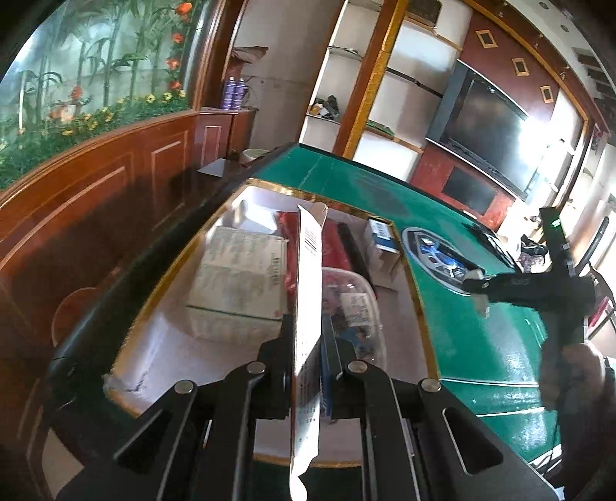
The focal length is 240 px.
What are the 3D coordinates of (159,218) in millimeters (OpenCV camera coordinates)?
(-794, -218, 1086)

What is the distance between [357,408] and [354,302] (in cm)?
12.9

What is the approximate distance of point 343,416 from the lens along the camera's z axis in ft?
0.213

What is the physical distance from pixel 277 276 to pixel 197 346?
8.7 centimetres

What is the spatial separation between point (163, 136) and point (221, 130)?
0.453 metres

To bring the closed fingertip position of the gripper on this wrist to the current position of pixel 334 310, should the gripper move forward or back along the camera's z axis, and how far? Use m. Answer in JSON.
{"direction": "forward", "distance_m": 0.048}

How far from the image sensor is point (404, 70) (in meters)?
1.137

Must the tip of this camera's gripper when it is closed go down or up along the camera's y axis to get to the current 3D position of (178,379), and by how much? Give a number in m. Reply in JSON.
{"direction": "down", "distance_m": 0.053}

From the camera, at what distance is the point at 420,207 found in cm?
59.7

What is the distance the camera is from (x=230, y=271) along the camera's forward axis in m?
0.180

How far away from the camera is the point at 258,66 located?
1290 mm

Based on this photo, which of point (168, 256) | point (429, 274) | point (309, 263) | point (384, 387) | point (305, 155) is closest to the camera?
point (384, 387)

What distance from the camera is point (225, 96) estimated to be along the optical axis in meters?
1.145

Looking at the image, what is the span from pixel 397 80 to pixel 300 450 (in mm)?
1840

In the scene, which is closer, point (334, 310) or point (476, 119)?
point (334, 310)

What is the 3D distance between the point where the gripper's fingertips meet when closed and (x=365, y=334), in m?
0.070

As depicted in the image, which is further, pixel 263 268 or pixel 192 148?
pixel 192 148

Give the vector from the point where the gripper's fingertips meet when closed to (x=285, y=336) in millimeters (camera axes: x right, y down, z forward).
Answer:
(-9, -3, -36)

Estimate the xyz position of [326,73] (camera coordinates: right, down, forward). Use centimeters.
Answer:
(13.7, -126.4, 123.9)

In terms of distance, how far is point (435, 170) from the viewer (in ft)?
5.066

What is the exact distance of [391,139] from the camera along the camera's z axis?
1.476 metres

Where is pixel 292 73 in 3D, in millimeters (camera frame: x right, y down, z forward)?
(-99, -1337, 1314)

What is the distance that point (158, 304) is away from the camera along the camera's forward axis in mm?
152

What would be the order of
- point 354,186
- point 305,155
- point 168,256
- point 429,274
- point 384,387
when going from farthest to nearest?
1. point 305,155
2. point 354,186
3. point 429,274
4. point 168,256
5. point 384,387

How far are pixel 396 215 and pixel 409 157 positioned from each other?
4.476ft

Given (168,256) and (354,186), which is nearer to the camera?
(168,256)

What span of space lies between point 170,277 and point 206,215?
6.02 inches
